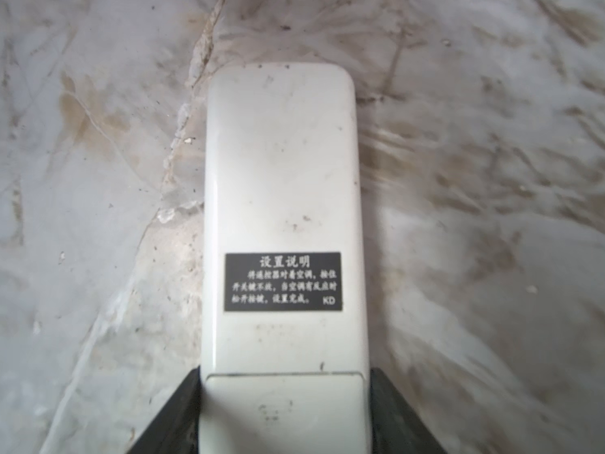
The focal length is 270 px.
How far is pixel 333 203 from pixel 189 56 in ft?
0.37

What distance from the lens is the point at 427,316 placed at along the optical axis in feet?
0.35

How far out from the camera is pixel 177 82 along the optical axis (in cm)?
13.8

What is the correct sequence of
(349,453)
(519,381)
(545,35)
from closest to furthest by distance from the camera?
(349,453), (519,381), (545,35)

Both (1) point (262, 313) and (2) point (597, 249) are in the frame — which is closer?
(1) point (262, 313)

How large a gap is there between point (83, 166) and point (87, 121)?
0.03 m

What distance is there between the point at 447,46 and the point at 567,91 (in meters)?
0.05

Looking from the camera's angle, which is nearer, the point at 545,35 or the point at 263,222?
the point at 263,222

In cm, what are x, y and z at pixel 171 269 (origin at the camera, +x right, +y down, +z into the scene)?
(-5.9, 1.8, 11.9)

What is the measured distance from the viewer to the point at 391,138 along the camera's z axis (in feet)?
0.40

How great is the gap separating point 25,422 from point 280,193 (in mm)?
148

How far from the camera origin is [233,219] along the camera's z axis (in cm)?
8.9

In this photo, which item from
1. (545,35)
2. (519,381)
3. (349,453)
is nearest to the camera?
(349,453)

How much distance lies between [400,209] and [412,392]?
0.07 meters

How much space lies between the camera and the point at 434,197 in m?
0.12

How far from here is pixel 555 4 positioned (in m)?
0.13

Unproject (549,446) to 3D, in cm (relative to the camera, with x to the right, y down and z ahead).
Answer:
(8.2, 6.9, 9.6)

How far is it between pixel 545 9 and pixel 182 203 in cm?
18.0

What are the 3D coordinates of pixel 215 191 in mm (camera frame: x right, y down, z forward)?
(-29, -11, 90)

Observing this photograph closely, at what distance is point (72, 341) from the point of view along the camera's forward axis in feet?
0.39

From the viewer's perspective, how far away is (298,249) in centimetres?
8.8

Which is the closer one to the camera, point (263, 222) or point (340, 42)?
point (263, 222)

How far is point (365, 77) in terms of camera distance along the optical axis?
128 millimetres
